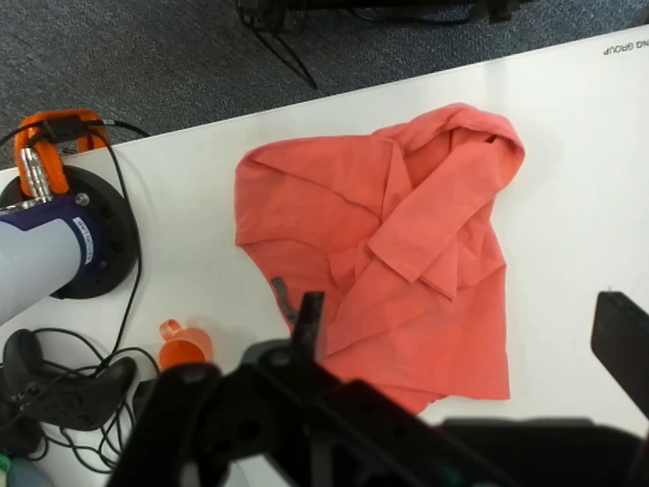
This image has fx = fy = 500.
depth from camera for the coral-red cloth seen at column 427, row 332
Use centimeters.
58 centimeters.

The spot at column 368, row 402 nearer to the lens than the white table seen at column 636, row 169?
Yes.

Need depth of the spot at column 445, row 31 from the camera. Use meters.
1.23 meters.

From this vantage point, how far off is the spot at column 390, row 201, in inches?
21 inches.

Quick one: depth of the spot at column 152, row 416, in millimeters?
98 millimeters.

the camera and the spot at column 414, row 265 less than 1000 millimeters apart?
Yes.

